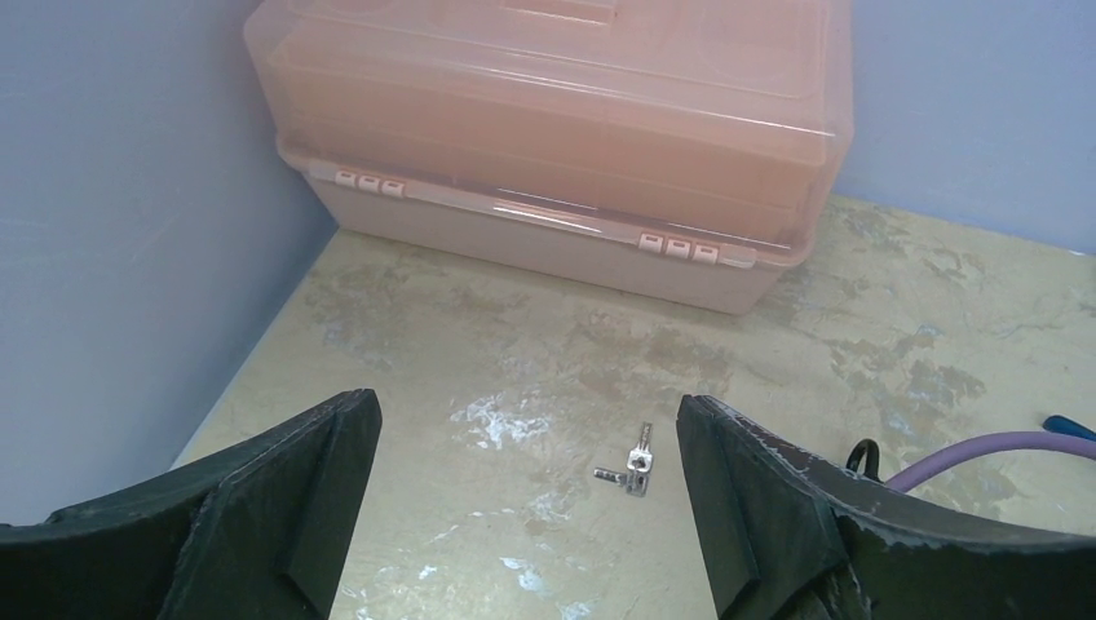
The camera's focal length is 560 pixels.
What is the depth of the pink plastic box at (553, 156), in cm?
41.2
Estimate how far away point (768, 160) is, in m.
0.342
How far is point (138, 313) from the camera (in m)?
0.395
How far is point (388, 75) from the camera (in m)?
0.367
